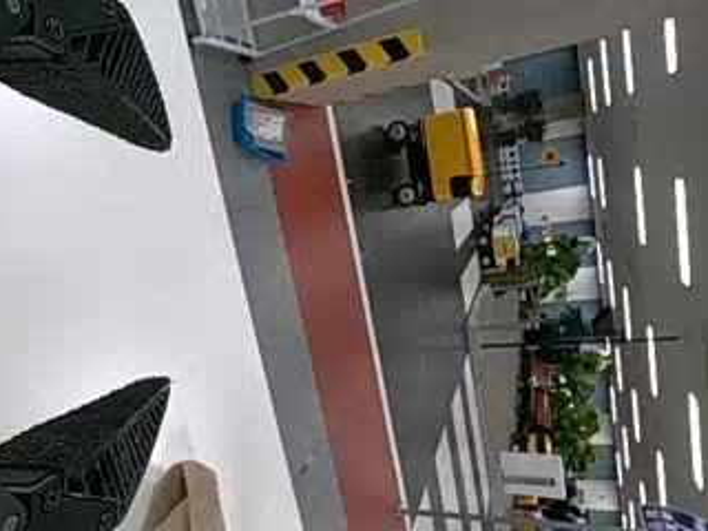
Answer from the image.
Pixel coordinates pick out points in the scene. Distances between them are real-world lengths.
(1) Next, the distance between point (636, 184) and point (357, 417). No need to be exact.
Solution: 700 cm
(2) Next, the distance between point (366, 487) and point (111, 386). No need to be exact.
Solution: 279 cm
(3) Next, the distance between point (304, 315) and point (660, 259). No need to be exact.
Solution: 636 cm
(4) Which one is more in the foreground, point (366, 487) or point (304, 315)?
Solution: point (304, 315)
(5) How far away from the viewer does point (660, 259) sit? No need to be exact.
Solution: 678 cm
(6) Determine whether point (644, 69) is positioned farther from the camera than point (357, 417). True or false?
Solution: true
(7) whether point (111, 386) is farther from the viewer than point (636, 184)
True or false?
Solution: false
